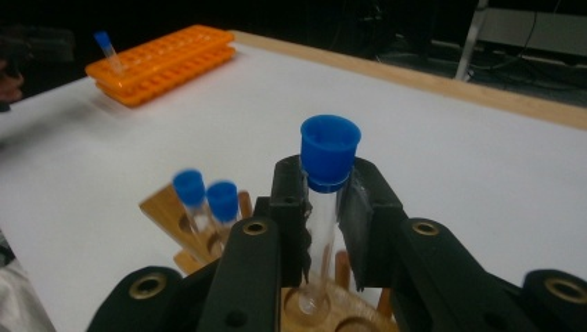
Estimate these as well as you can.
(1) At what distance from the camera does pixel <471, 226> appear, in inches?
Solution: ~10.8 inches
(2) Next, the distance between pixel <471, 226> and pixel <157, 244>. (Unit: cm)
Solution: ~29.7 centimeters
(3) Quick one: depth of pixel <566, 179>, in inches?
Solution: ~12.1 inches
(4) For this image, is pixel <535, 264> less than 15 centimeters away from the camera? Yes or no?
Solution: no
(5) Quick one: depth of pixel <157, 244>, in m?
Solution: ~0.289 meters
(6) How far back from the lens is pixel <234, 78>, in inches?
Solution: ~21.2 inches
